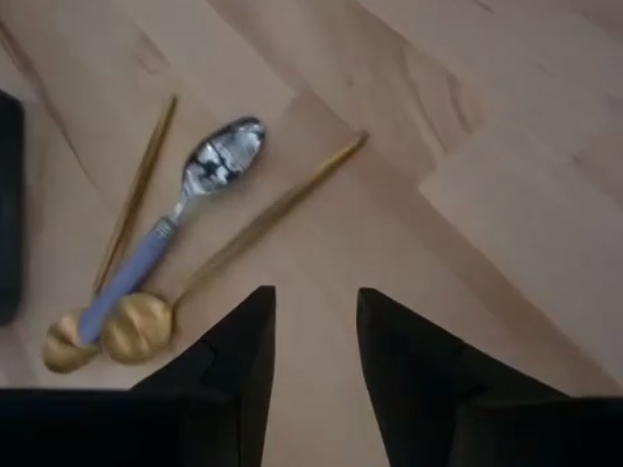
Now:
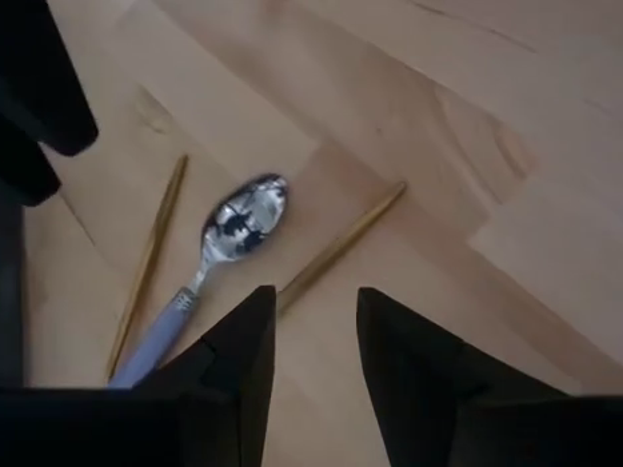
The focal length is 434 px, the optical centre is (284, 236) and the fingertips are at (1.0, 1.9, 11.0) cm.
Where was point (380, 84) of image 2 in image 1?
[356, 39]
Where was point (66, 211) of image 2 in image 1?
[64, 146]
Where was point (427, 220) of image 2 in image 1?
[383, 166]
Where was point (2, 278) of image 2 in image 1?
[3, 205]
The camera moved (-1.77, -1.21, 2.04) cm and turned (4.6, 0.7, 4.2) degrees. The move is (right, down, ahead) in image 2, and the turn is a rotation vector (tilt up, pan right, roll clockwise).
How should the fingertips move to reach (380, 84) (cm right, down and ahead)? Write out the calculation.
In image 1: (356, 39)
Lens distortion: small
Corrected for the turn = (356, 39) rotated by (-4.6, -0.7, -4.2) degrees = (335, 76)
Parallax in x = 335 - 380 = -45 px
Pixels from centre = 335 - 284 = 51 px
Depth = (focal length * move right - pixels from centre * move ahead) / parallax = (434 * (-1.77) - 51 * 2.04) / (-45) = (-768.18 - 104.04) / (-45) = -872.22 / (-45) = 19.4 cm
Right of the camera = (x - centre x) * depth / focal length = (380 - 284) * 19.4 / 434 = 4.3 cm
Down from the camera = (y - centre y) * depth / focal length = (84 - 236) * 19.4 / 434 = -6.8 cm
From the fingertips = (right, down, depth) - fingertips = (4.3, -6.8, 19.4) - (1.0, 1.9, 11.0) = (3.3, -8.7, 8.4) cm
Between the fingers? no
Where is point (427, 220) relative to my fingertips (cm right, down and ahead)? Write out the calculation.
In image 1: (383, 166)
Lens distortion: small
Corrected for the turn = (383, 166) rotated by (-4.6, -0.7, -4.2) degrees = (372, 195)
Parallax in x = 372 - 427 = -55 px
Pixels from centre = 372 - 284 = 88 px
Depth = (focal length * move right - pixels from centre * move ahead) / parallax = (434 * (-1.77) - 88 * 2.04) / (-55) = (-768.18 - 179.52) / (-55) = -947.7 / (-55) = 17.2 cm
Right of the camera = (x - centre x) * depth / focal length = (427 - 284) * 17.2 / 434 = 5.7 cm
Down from the camera = (y - centre y) * depth / focal length = (220 - 236) * 17.2 / 434 = -0.6 cm
From the fingertips = (right, down, depth) - fingertips = (5.7, -0.6, 17.2) - (1.0, 1.9, 11.0) = (4.7, -2.5, 6.2) cm
Between the fingers? no
